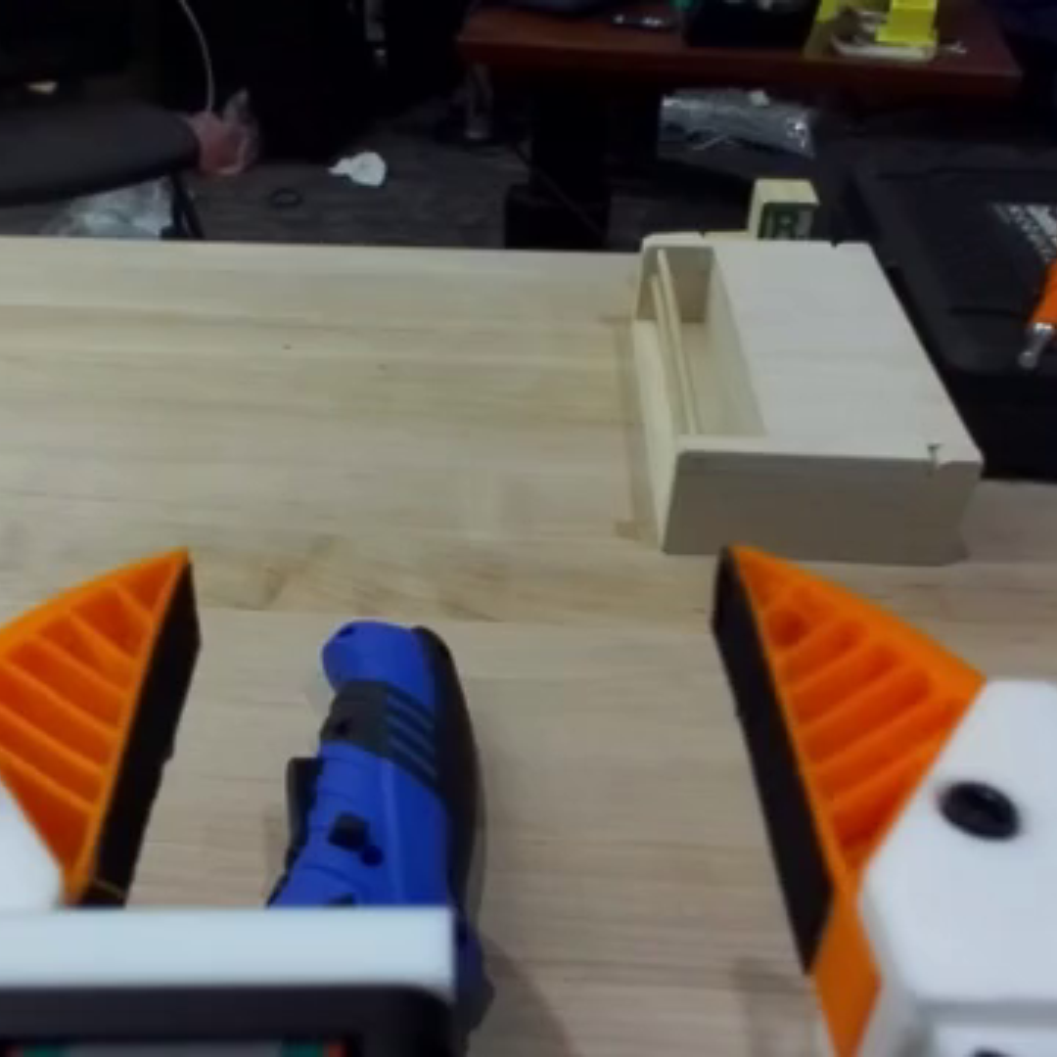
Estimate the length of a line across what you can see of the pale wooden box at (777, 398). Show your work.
Actual size ≈ 13.9 cm
Edges: (638, 392), (952, 406)
Size in pixels = √((952 − 638)² + (406 − 392)²) = 314 px
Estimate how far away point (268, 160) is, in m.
3.139
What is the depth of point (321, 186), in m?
2.981
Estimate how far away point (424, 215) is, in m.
2.843
